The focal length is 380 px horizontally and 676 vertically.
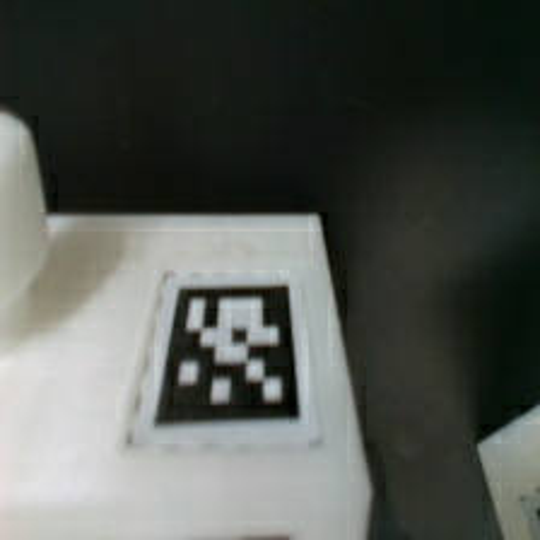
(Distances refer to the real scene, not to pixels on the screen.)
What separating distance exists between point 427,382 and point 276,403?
0.195ft

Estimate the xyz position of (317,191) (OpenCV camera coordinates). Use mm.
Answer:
(10, -10, 90)

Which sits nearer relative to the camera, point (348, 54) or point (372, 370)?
point (348, 54)

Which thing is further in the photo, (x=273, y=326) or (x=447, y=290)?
(x=447, y=290)

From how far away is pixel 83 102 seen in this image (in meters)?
0.089

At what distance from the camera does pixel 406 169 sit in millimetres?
87

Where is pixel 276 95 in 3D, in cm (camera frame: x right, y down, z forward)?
(0.0, -2.1, 8.5)

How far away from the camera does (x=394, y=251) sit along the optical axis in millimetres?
93

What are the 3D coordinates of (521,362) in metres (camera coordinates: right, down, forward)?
(0.064, 0.014, 0.099)

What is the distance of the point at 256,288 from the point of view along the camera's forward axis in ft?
0.249

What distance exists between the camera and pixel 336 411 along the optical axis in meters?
0.060

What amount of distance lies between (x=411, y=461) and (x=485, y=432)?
0.067 feet

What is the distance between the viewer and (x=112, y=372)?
6.4 centimetres

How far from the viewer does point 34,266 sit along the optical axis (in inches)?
2.82

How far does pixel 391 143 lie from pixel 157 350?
0.184ft

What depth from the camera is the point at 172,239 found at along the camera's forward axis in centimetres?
8.3

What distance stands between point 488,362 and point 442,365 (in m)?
0.011

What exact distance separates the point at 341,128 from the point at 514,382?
0.061 metres

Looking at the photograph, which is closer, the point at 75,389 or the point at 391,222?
the point at 75,389

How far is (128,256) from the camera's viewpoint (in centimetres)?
8.1
